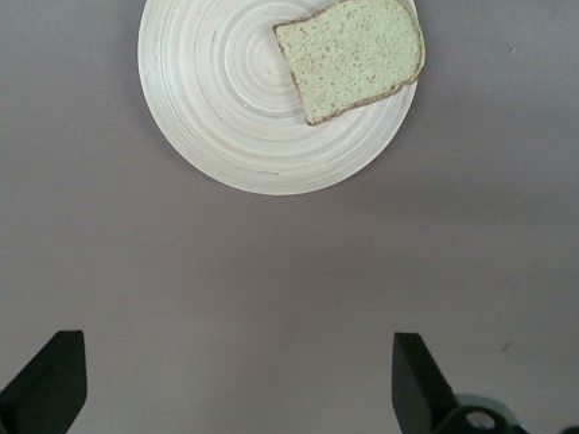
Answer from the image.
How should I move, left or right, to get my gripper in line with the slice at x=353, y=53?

Right.

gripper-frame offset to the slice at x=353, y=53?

Right 9.5 cm, up 14.7 cm, forward 40.1 cm.

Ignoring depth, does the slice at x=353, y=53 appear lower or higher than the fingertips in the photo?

Higher.

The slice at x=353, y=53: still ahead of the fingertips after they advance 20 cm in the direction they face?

Yep.

